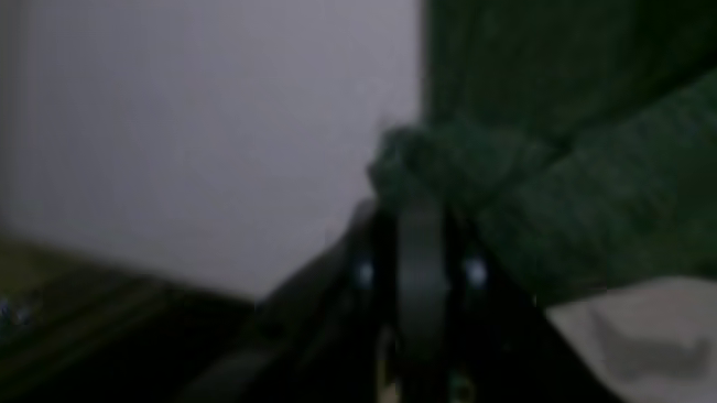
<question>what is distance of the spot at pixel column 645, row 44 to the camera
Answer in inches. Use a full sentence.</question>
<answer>Relative to the camera, the spot at pixel column 645, row 44 sits at a depth of 6.3 in.</answer>
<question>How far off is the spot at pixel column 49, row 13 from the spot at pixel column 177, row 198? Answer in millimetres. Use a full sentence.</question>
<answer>The spot at pixel column 49, row 13 lies at a distance from the spot at pixel column 177, row 198 of about 103 mm.</answer>
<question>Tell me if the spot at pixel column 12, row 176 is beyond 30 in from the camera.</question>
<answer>no</answer>
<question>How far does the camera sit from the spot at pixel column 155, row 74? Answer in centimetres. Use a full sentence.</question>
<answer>In camera coordinates, the spot at pixel column 155, row 74 has a depth of 27.1 cm.</answer>
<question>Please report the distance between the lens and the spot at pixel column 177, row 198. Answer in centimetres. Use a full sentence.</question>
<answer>In camera coordinates, the spot at pixel column 177, row 198 has a depth of 28.5 cm.</answer>
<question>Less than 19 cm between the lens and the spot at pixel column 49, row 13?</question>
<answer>no</answer>
